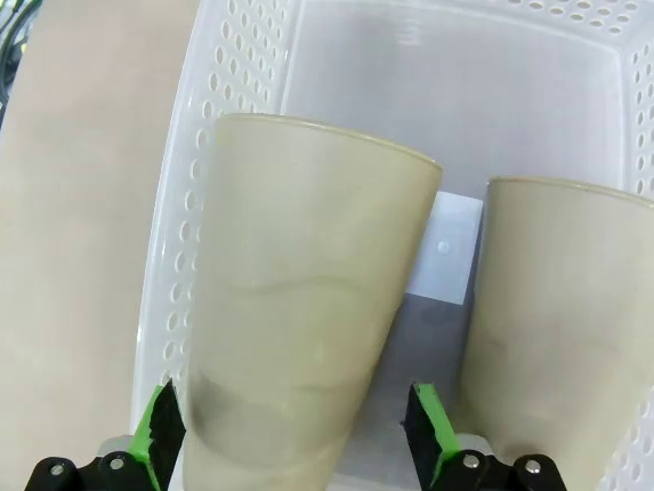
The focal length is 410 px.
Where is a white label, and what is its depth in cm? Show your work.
Pixel: (443, 262)
Endpoints: (434, 299), (460, 195)
Size in the image = √((460 − 434)² + (299 − 195)²) = 107 px
True size ≈ 5.2 cm
Distance = focal length × true size ÷ size in the image = 410 × 5.2 ÷ 107 = 19.9 cm
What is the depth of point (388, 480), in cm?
19.6
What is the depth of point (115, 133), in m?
0.243
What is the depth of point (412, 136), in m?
0.193
